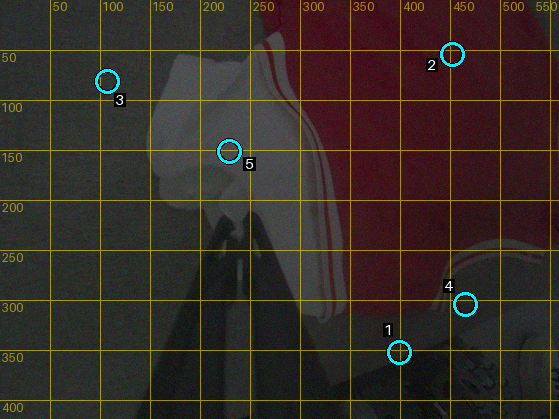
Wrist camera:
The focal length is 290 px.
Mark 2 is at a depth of 22.4 centimetres.
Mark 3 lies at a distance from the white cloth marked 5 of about 7.0 centimetres.
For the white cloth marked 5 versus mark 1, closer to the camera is the white cloth marked 5.
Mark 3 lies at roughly 13.2 centimetres from the camera.
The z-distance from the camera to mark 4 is 23.4 centimetres.
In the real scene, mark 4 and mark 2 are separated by 19.3 centimetres, point to point.
